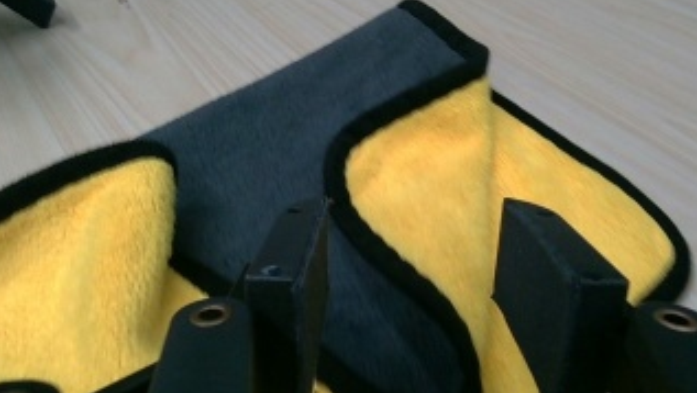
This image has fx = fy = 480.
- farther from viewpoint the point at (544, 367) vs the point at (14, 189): the point at (14, 189)
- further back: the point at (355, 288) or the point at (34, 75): the point at (34, 75)
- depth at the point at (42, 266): 16.1 centimeters
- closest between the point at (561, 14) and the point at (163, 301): the point at (163, 301)
